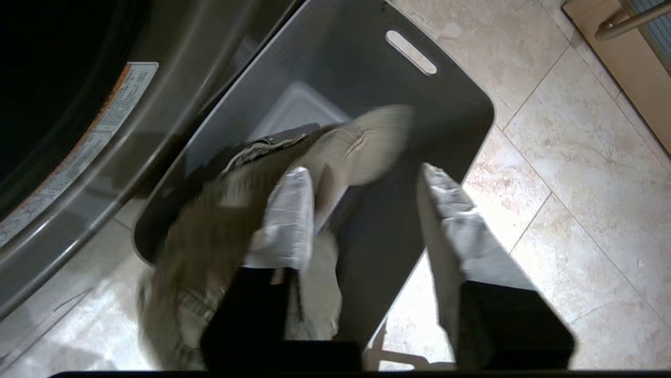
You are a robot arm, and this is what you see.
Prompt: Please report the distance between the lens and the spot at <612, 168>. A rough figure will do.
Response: approximately 0.86 m

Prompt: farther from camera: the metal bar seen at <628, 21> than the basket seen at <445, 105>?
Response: yep

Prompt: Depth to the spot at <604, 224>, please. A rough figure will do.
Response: approximately 0.84 m

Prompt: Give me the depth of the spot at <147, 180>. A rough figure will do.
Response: approximately 0.31 m

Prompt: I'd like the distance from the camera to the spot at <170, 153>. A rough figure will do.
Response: approximately 0.31 m

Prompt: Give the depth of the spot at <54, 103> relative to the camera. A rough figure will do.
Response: approximately 0.22 m

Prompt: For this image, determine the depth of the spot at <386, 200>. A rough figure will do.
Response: approximately 0.52 m

